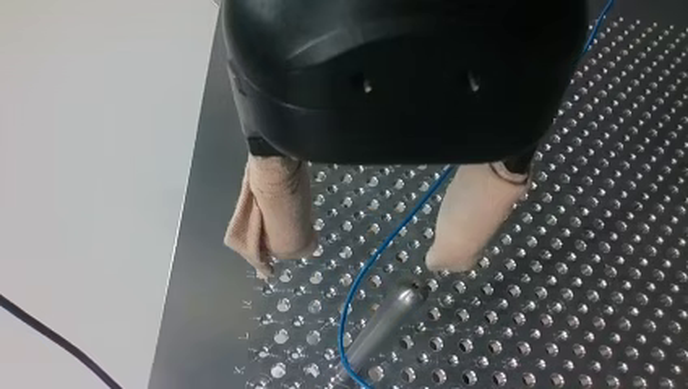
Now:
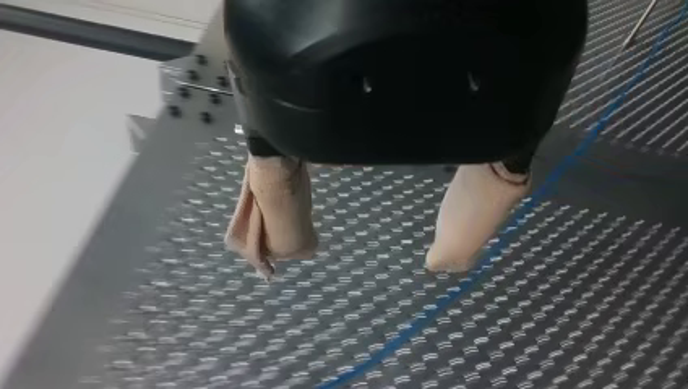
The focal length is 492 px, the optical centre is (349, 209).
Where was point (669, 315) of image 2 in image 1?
out of view
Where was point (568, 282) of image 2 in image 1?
[629, 83]
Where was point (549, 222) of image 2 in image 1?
[608, 33]
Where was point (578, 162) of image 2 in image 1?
out of view
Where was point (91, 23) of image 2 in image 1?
out of view
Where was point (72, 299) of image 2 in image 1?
[215, 112]
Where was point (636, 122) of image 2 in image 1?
out of view
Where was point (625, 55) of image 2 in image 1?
out of view
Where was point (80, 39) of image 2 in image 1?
out of view
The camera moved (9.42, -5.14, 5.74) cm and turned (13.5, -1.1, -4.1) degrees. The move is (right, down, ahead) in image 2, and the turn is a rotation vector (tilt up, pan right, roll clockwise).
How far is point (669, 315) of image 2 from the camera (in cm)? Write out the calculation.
Match in image 1: out of view, so can't triangulate
Depth by eye ≈ 42.8 cm
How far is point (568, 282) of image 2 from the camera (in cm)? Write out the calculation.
Match in image 1: (629, 83)
Lens distortion: small
Without the rotation = (629, 83) rotated by (-13.5, 1.1, 4.1) degrees = (638, 221)
Shift in x = 638 − 568 = 70 px
Pixels from centre = 638 − 349 = 289 px
Depth = (focal length × move right − pixels from centre × move ahead) / shift = (492 × 9.42 − 289 × 5.74) / 70 = (4634.64 − 1658.86) / 70 = 2975.78 / 70 = 42.5 cm
